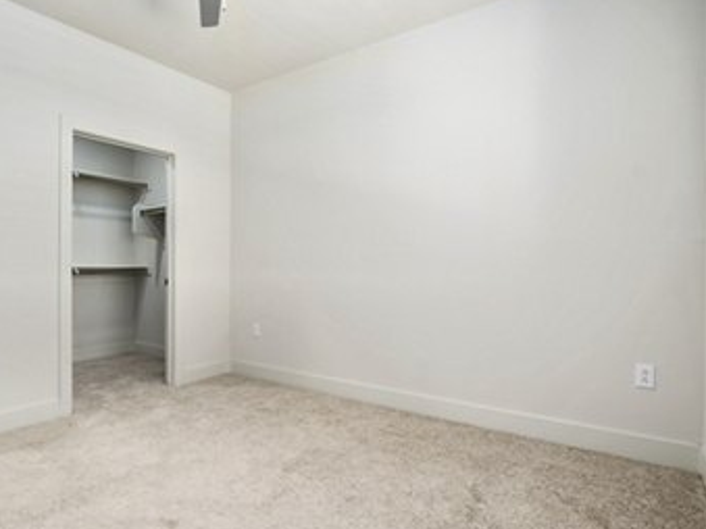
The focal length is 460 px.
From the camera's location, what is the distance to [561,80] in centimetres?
278

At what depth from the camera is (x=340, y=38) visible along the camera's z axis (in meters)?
3.35

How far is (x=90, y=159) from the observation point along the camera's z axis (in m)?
4.71

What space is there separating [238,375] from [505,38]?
334 cm

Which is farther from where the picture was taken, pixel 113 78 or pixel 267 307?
pixel 267 307

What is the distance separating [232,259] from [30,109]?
6.61 ft

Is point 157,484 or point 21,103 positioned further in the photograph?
point 21,103

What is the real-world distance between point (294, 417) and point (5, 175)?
95.4 inches

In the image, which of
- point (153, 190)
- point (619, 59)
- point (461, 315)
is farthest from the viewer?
point (153, 190)

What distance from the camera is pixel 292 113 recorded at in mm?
3884

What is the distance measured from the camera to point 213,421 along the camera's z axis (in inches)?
117

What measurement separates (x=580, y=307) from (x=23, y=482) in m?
3.02

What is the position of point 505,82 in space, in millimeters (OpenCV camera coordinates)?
(902, -1122, 2948)

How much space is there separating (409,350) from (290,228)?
56.6 inches

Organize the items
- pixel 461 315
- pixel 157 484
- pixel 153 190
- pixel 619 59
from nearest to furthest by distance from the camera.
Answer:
pixel 157 484, pixel 619 59, pixel 461 315, pixel 153 190

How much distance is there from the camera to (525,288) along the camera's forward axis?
9.53 feet

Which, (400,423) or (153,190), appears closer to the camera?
(400,423)

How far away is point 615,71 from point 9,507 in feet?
11.9

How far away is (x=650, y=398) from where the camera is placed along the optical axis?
8.47ft

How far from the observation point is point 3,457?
2.29 meters

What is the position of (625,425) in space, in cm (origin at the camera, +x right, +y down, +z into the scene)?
(142, 86, 264)

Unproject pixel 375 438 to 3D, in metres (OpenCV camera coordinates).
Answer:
(0.11, 1.04, 2.80)

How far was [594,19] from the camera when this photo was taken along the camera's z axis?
270 cm
